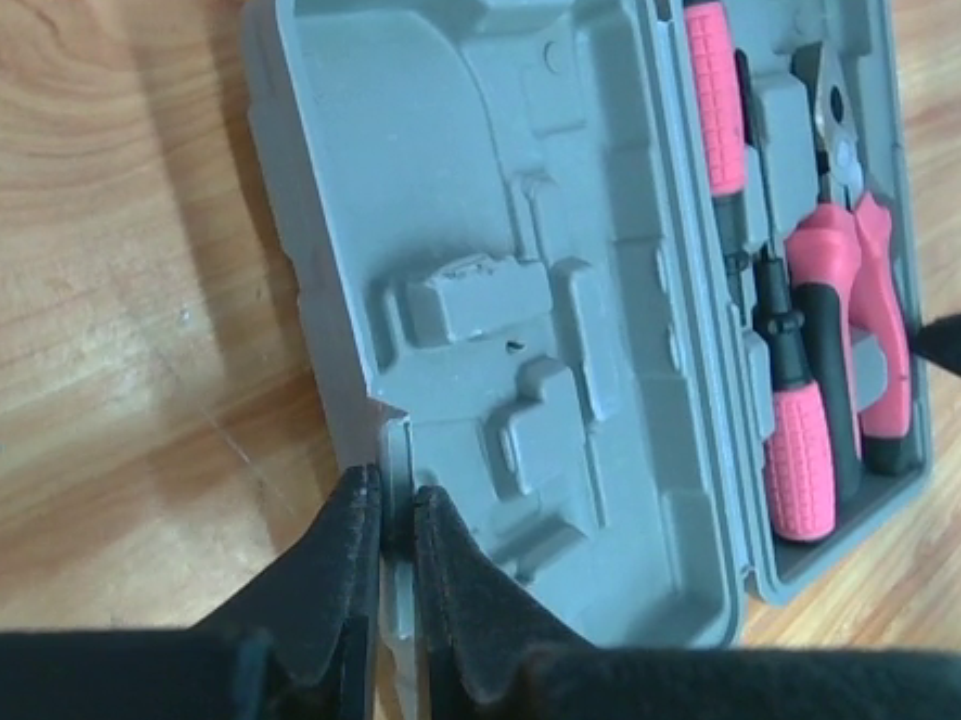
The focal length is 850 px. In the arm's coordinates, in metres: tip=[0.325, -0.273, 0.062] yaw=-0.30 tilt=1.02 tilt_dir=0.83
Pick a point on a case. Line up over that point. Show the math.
Case: pixel (478, 129)
Where the gripper would land: (270, 471)
Offset right in the image ≈ 0.044 m
Offset up in the image ≈ 0.082 m
Image right, in the arm's axes = (cos(yaw), sin(yaw)) = (cos(-0.30), sin(-0.30)) = (0.955, -0.296)
Image up, in the arm's axes = (-sin(yaw), cos(yaw)) = (0.296, 0.955)
Move = offset right × image right + offset up × image up = 0.044 × (0.955, -0.296) + 0.082 × (0.296, 0.955) = (0.066, 0.065) m
Target = tip + move = (0.325, -0.273) + (0.066, 0.065) = (0.391, -0.208) m
Length of the move = √(0.066² + 0.065²) = 0.093 m
Lined up to begin with (within 0.02 m)? 0.093 ≥ 0.02, so no
